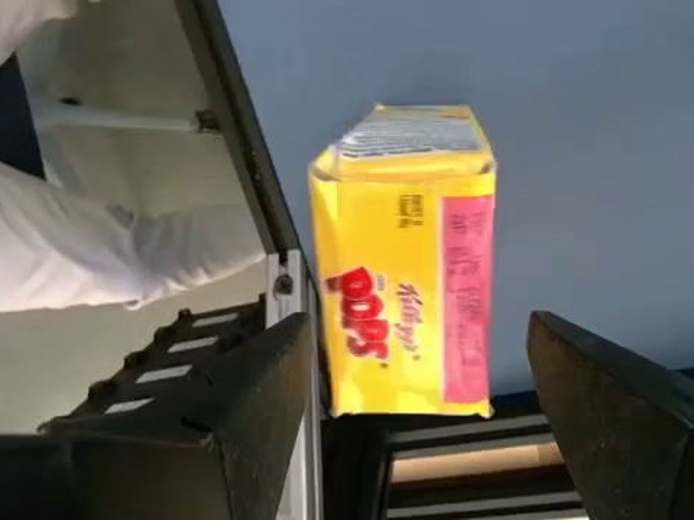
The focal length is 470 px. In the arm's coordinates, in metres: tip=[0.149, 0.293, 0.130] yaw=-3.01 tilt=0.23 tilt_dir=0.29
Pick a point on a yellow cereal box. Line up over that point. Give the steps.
Yellow cereal box: at (404, 260)
Spot straight below the gripper: (431, 331)
Gap right in the image ≈ -0.007 m
Gap up in the image ≈ 0.017 m
Image right, in the arm's axes = (cos(yaw), sin(yaw)) = (cos(-3.01), sin(-3.01)) = (-0.991, -0.131)
Image up, in the arm's axes = (-sin(yaw), cos(yaw)) = (0.131, -0.991)
Move = gap right × image right + gap up × image up = -0.007 × (-0.991, -0.131) + 0.017 × (0.131, -0.991) = (0.009, -0.016) m
Goal = tip + move = (0.149, 0.293) + (0.009, -0.016) = (0.158, 0.277) m
Length of the move = √(0.009² + (-0.016)²) = 0.018 m
Lined up before moving (within 0.02 m)? 0.018 < 0.02, so yes
